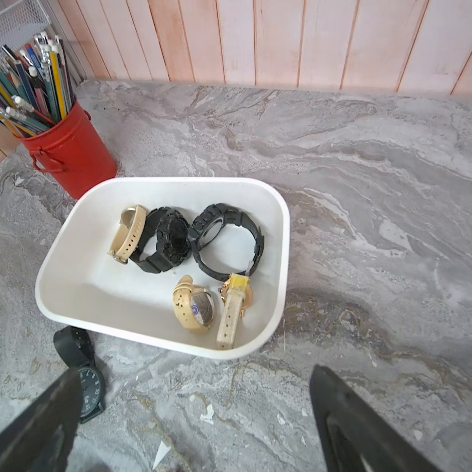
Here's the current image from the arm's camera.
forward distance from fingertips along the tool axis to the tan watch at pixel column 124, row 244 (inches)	7.9
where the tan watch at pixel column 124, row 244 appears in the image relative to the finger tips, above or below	above
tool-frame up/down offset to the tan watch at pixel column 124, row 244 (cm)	down by 5.8
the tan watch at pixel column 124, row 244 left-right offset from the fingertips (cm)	left by 8.8
